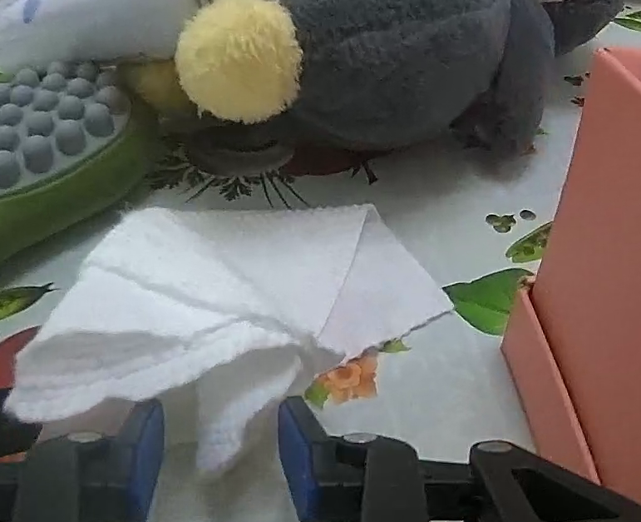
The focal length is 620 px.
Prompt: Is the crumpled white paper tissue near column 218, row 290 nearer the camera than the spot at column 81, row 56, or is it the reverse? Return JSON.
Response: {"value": "crumpled white paper tissue near column 218, row 290"}

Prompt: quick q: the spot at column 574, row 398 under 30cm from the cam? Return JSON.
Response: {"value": true}

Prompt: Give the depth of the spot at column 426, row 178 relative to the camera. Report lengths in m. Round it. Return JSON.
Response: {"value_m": 0.29}

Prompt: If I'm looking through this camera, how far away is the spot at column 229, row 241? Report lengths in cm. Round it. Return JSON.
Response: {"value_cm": 26}

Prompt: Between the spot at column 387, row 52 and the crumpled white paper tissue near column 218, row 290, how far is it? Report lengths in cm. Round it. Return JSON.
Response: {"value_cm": 11}

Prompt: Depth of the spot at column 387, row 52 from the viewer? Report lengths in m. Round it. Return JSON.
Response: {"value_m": 0.22}

